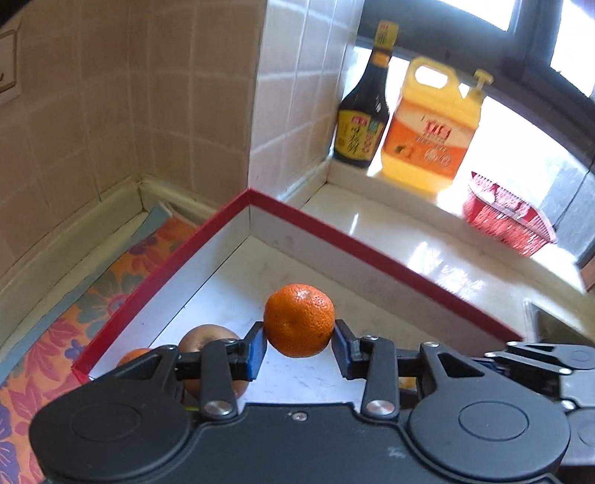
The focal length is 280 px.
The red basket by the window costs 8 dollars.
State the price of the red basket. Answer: The red basket costs 8 dollars.
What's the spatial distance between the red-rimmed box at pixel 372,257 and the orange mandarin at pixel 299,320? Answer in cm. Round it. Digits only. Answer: 12
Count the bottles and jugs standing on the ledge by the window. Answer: Two
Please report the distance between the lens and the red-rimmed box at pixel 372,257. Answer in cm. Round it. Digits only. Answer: 24
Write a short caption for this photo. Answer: A robot gripper works above a red-rimmed box beside a tiled wall and a bright window.
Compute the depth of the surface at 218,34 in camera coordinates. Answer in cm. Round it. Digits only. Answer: 18
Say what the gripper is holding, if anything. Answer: The gripper is holding an orange citrus fruit between its fingers.
